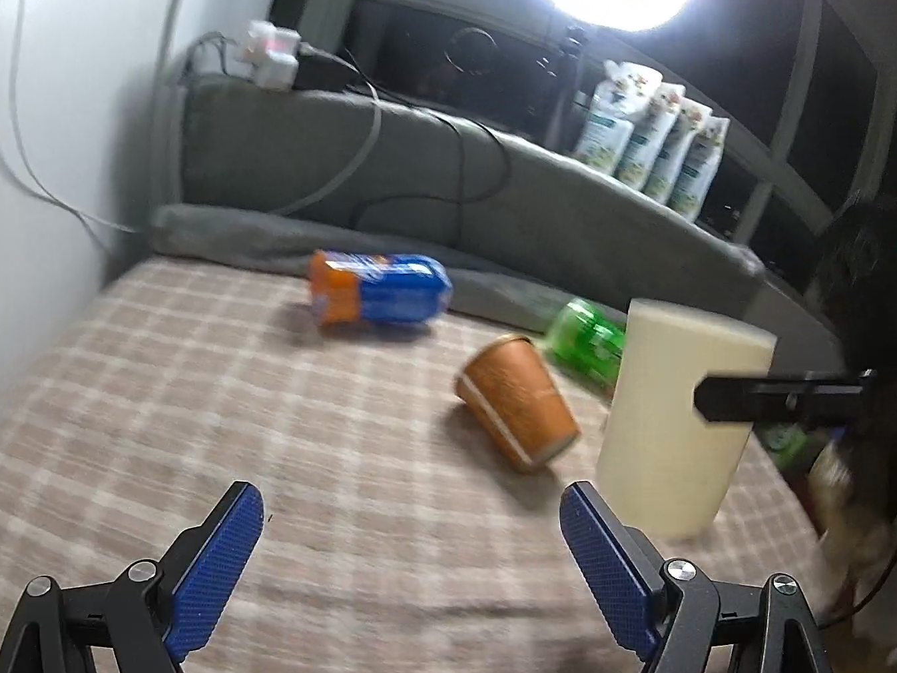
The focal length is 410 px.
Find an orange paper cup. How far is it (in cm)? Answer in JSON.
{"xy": [516, 400], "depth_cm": 27.8}
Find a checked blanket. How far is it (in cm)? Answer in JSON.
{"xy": [220, 430], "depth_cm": 24.6}
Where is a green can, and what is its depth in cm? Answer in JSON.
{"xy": [585, 337], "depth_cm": 39.8}
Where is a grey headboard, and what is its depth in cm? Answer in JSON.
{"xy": [419, 157], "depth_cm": 39.8}
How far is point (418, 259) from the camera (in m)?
0.378
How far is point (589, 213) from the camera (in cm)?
42.9
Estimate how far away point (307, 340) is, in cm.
34.5
